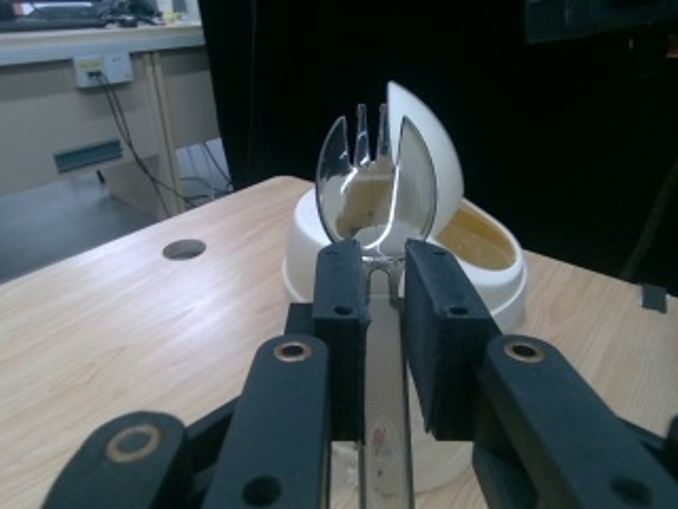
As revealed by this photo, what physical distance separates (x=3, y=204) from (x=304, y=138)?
1.42 m

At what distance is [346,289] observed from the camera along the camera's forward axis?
8.6 cm

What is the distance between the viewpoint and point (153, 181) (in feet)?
5.45

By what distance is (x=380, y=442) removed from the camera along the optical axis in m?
0.08

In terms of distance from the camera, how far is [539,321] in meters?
0.43

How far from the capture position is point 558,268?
0.51 m

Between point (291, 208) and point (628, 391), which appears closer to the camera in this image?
point (628, 391)

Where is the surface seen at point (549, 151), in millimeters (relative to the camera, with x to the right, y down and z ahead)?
(488, -238, 1064)

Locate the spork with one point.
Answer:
(376, 191)

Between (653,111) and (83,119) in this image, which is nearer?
(653,111)

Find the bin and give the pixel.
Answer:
(477, 255)

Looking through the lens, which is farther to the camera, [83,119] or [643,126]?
[83,119]

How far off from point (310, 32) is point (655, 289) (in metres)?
1.16

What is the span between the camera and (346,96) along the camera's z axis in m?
1.33

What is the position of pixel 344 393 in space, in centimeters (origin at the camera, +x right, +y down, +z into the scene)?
(0.1, 2.4, 7.9)

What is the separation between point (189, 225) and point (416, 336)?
53.8cm

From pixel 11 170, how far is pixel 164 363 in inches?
49.34

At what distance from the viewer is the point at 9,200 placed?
197.5cm

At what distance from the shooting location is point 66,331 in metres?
0.41
